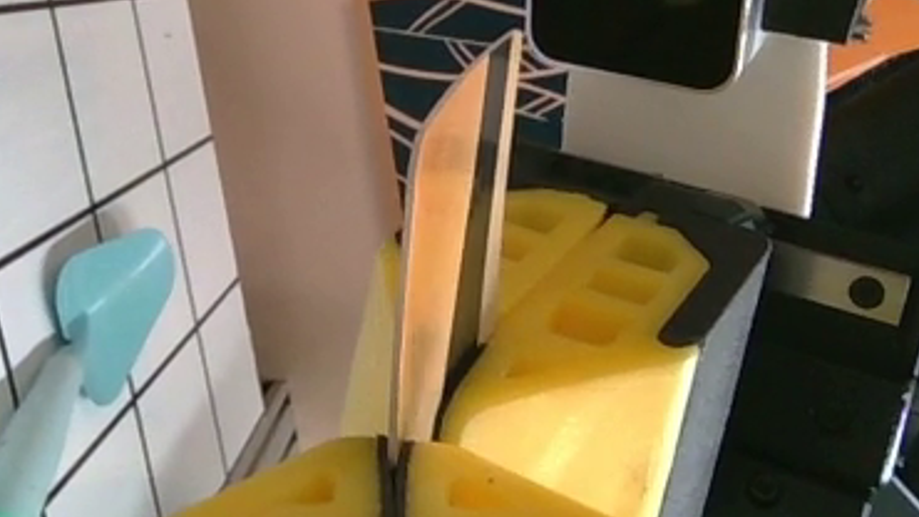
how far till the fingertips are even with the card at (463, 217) 3.0 centimetres.
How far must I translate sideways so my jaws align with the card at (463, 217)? Approximately 0.8 centimetres to the right.
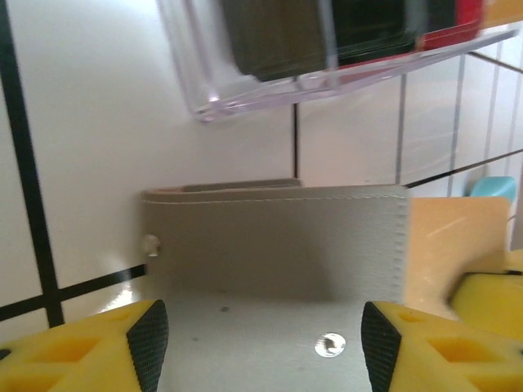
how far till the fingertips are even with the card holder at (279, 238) 1.3 centimetres.
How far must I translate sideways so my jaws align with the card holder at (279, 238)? Approximately 0.4 centimetres to the right.
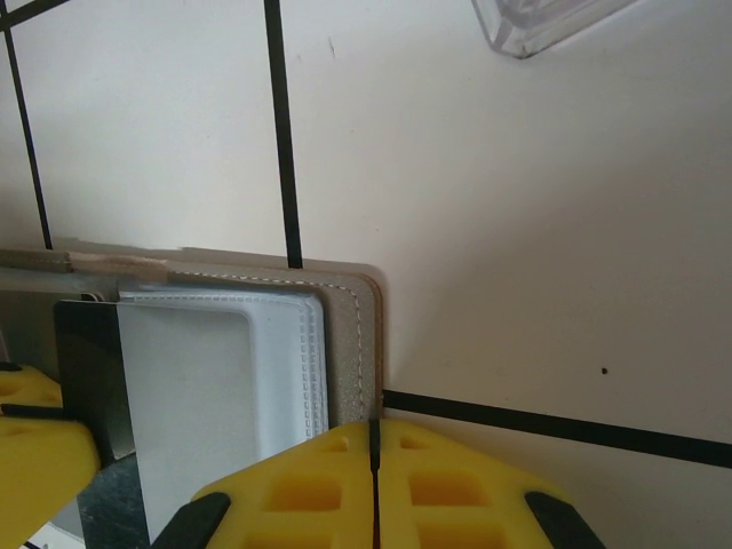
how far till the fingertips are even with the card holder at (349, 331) 1.0 centimetres.
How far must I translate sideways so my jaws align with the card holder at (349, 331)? Approximately 0.5 centimetres to the left.
